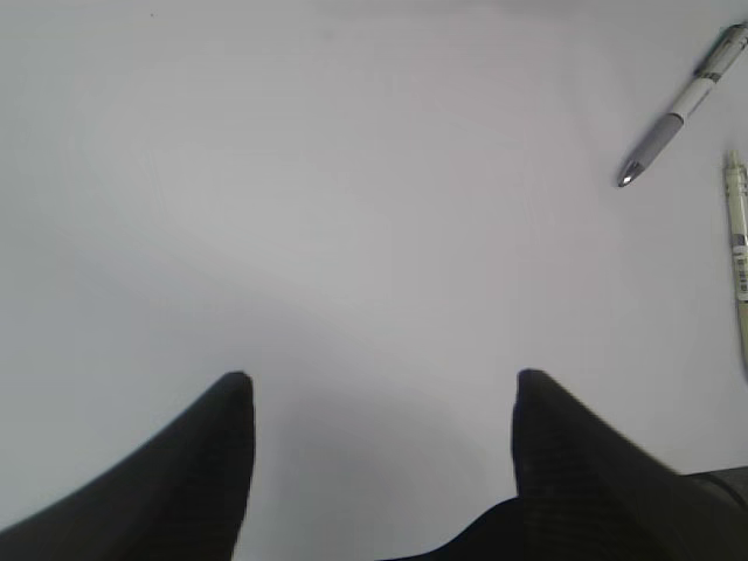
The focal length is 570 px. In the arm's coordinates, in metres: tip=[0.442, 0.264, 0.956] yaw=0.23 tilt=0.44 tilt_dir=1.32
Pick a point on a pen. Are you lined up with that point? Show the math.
Pen: pixel (731, 43)
Where the gripper would land: (304, 329)
Error right in the picture ≈ 0.251 m
Error up in the picture ≈ 0.169 m
Picture right, in the arm's axes = (cos(yaw), sin(yaw)) = (cos(0.23), sin(0.23)) = (0.974, 0.228)
Picture up, in the arm's axes = (-sin(yaw), cos(yaw)) = (-0.228, 0.974)
Move = error right * picture right + error up * picture up = 0.251 * (0.974, 0.228) + 0.169 * (-0.228, 0.974) = (0.206, 0.222) m
Goal = tip + move = (0.442, 0.264) + (0.206, 0.222) = (0.648, 0.486) m
Length of the move = sqrt(0.206^2 + 0.222^2) = 0.303 m
Lined up (within 0.02 m)? 0.303 >= 0.02, so no
